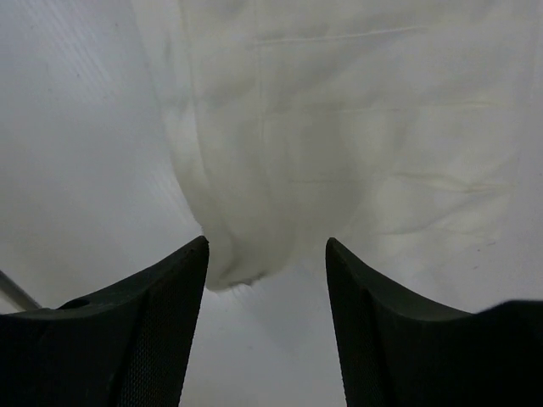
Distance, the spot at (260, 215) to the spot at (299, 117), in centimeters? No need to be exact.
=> 7 cm.
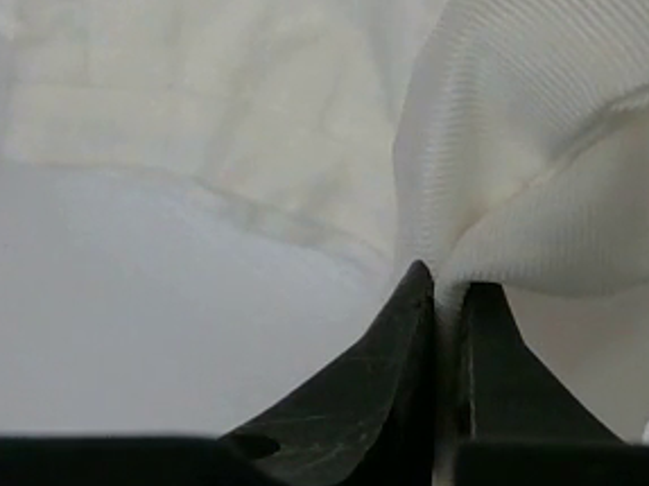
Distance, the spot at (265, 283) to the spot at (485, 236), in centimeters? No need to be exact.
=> 25 cm.
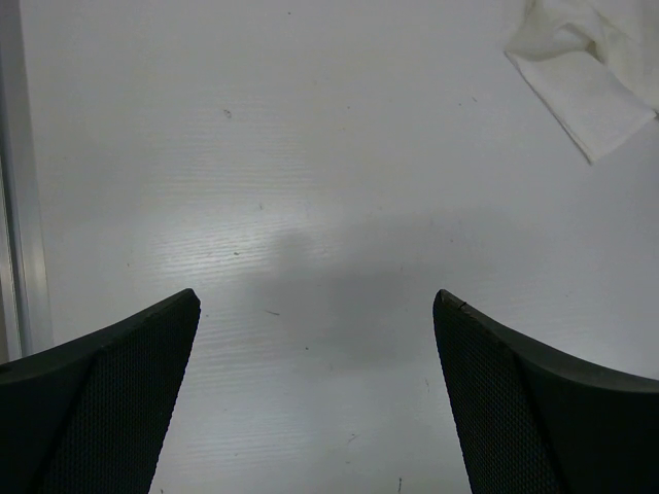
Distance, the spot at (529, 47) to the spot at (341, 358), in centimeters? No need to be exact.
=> 32 cm.
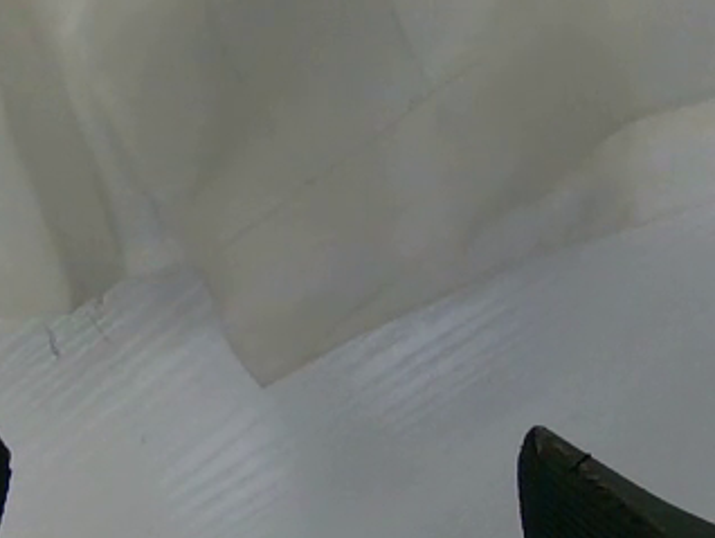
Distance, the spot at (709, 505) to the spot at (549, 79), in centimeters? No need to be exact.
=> 15 cm.
